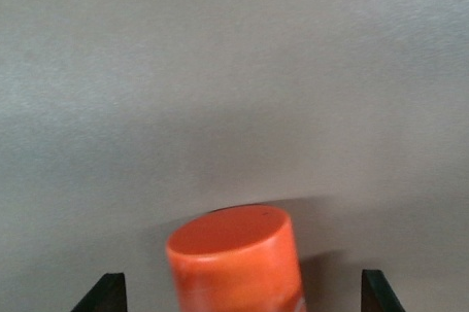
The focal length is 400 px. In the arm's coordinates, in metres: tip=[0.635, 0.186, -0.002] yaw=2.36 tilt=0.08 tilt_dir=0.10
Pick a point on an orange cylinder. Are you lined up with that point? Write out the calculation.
Orange cylinder: at (232, 256)
Going straight down, the gripper lands at: (246, 280)
Gap right in the image ≈ 0.001 m
Gap up in the image ≈ 0.026 m
Image right, in the arm's axes = (cos(yaw), sin(yaw)) = (cos(2.36), sin(2.36)) = (-0.710, 0.704)
Image up, in the arm's axes = (-sin(yaw), cos(yaw)) = (-0.704, -0.710)
Move = gap right × image right + gap up × image up = 0.001 × (-0.710, 0.704) + 0.026 × (-0.704, -0.710) = (-0.019, -0.018) m
New position = tip + move = (0.635, 0.186) + (-0.019, -0.018) = (0.616, 0.168) m
Length of the move = √((-0.019)² + (-0.018)²) = 0.026 m
Lined up (within 0.02 m)? 0.026 ≥ 0.02, so no
